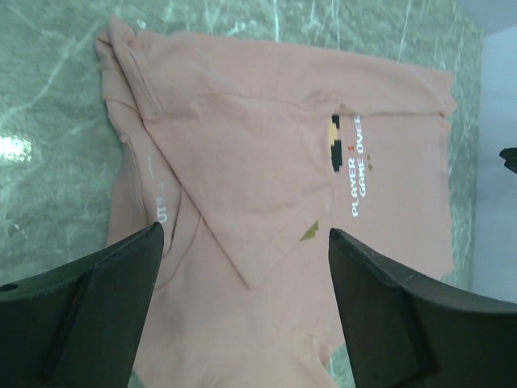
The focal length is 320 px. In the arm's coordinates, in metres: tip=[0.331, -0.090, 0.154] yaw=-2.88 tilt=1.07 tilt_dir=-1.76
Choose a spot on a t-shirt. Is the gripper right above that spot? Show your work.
T-shirt: pixel (262, 145)
Spot straight below the gripper: (151, 221)
Offset right in the picture ≈ 0.115 m
Offset up in the picture ≈ 0.075 m
Picture right, in the arm's axes = (cos(yaw), sin(yaw)) = (cos(-2.88), sin(-2.88)) = (-0.966, -0.259)
Picture up, in the arm's axes = (-sin(yaw), cos(yaw)) = (0.259, -0.966)
Move = offset right · picture right + offset up · picture up = 0.115 · (-0.966, -0.259) + 0.075 · (0.259, -0.966) = (-0.092, -0.102) m
Target = tip + move = (0.331, -0.090) + (-0.092, -0.102) = (0.239, -0.192) m
Length of the move = √((-0.092)² + (-0.102)²) = 0.137 m
Lined up (within 0.02 m)? 0.137 ≥ 0.02, so no
